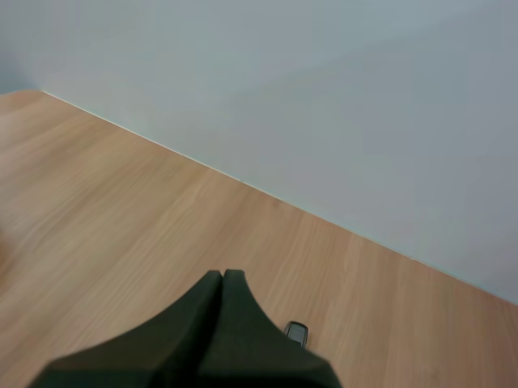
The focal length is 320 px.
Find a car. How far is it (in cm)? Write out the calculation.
Position in the image: (297, 331)
Endpoints: (287, 325), (307, 338)
Size in the image = sqrt((307 - 287)^2 + (338 - 325)^2) = 24 px
Real size ≈ 2.6 cm
Depth = focal length * real size / size in the image = 320 * 2.6 / 24 = 34.7 cm
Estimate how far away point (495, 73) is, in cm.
30.4
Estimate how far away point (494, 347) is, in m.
0.41
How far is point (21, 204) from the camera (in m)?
0.43
